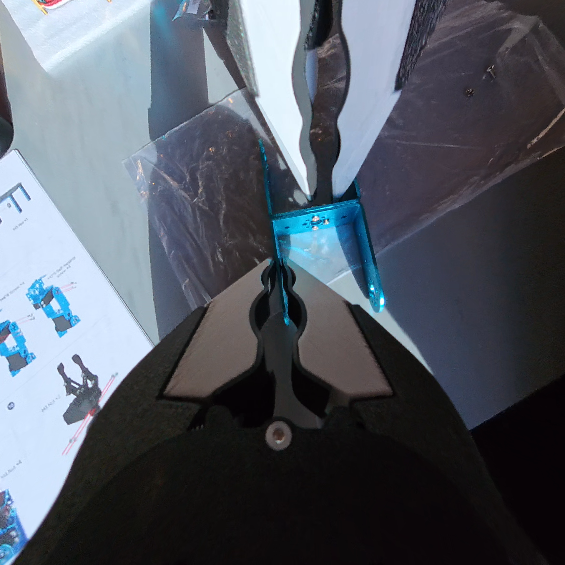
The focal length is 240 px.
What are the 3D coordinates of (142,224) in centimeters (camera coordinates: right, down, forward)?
(-10.9, -4.5, 18.4)

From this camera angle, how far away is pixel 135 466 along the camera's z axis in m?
0.047

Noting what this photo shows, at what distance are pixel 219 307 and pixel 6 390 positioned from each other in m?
0.194

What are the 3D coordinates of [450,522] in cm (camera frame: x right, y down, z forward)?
(2.9, 4.1, 4.0)

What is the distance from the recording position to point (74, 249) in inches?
7.32

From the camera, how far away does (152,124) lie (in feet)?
0.664

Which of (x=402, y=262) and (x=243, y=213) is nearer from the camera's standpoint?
(x=402, y=262)

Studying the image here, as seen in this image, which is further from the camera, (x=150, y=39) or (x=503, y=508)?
(x=150, y=39)

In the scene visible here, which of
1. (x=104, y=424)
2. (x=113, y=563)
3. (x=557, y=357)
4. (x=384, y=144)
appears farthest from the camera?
(x=384, y=144)

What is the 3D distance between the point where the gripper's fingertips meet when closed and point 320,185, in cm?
6.5

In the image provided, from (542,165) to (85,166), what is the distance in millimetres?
343

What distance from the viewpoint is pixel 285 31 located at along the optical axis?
0.094 metres

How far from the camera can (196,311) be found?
9.2 cm

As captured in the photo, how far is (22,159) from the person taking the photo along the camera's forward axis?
8.29 inches

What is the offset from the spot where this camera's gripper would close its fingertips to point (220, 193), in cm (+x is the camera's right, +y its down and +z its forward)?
(-4.7, -5.3, 2.9)

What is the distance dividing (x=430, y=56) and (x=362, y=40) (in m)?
0.153

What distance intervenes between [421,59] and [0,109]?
1.247ft

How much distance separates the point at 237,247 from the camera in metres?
0.171

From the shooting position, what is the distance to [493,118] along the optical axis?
167 millimetres

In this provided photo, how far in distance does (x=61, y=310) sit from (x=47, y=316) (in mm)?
12

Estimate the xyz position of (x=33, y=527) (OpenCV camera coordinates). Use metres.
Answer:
(-0.153, 0.150, 0.146)

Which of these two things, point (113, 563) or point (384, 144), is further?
point (384, 144)

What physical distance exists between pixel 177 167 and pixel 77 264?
10.7cm

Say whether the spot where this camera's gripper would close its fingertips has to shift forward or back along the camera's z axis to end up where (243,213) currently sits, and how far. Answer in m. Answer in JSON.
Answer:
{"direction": "forward", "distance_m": 0.023}

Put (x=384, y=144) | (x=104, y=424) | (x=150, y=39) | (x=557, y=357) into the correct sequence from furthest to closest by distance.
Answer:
(x=150, y=39) > (x=384, y=144) > (x=557, y=357) > (x=104, y=424)

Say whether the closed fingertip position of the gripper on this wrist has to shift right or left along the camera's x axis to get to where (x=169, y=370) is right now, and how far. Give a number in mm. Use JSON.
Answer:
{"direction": "left", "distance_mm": 33}

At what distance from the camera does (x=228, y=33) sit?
10.1cm
